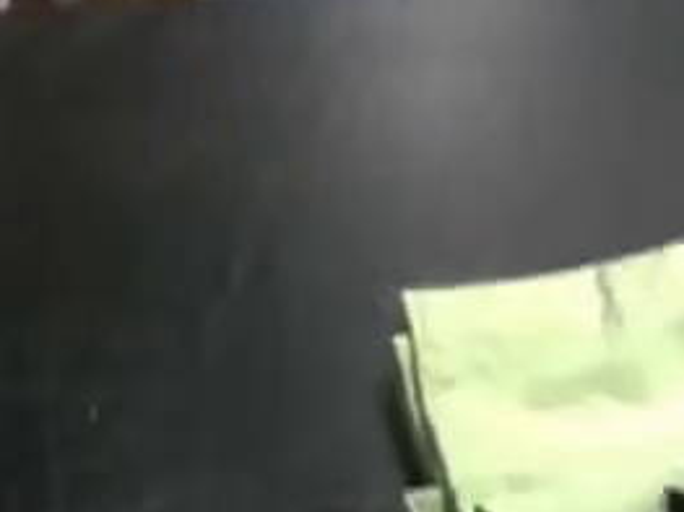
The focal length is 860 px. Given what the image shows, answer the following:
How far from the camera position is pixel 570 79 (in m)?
0.508

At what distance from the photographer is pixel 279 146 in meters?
0.475

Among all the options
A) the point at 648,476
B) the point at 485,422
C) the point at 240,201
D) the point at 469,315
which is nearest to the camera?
the point at 648,476

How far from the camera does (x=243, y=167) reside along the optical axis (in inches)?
18.17

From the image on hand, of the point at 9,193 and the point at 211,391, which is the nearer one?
the point at 211,391

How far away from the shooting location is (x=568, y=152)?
0.450 m

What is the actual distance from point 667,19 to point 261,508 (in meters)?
0.439

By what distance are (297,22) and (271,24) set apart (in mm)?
17

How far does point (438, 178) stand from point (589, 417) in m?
0.179

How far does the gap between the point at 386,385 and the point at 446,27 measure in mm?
315

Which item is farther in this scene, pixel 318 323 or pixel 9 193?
pixel 9 193

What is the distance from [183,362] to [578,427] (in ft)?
0.521

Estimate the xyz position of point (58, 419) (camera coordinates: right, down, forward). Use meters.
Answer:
(-0.103, 0.061, 0.337)

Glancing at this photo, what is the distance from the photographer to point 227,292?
1.263 ft

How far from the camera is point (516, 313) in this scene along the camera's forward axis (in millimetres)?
339

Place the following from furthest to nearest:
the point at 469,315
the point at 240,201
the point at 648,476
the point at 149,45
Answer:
the point at 149,45 → the point at 240,201 → the point at 469,315 → the point at 648,476

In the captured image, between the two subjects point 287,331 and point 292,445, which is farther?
point 287,331

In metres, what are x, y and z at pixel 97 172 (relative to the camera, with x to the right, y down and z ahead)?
(-0.121, -0.041, 0.467)

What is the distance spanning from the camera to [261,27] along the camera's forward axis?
584 millimetres

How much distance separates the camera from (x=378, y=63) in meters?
0.536

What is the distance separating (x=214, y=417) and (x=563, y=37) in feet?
1.161

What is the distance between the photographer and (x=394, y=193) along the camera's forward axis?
43.3 centimetres

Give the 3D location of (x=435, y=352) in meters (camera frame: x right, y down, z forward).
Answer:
(0.036, 0.037, 0.326)
